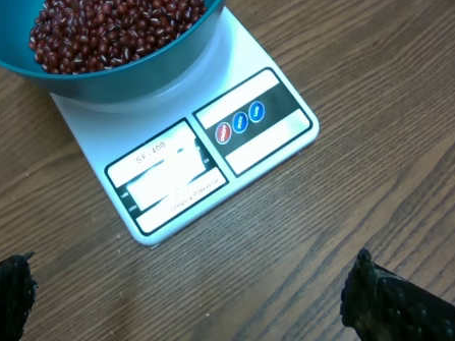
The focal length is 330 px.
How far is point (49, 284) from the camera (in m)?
0.23
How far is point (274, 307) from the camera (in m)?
0.21
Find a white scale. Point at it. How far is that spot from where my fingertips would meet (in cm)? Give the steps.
Where the fingertips would meet: pixel (191, 276), depth: about 9.5 cm
White scale: pixel (178, 146), depth: about 23.1 cm
Forward = object depth - fingertip depth = 23.1 - 9.5 = 13.6 cm
Right of the fingertips: about -1.1 cm
Down from the fingertips: about -4.3 cm
Total distance = sqrt(forward^2 + right^2 + down^2) = sqrt(13.6^2 + (-1.1)^2 + (-4.3)^2) = 14.3 cm
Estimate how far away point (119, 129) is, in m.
0.24
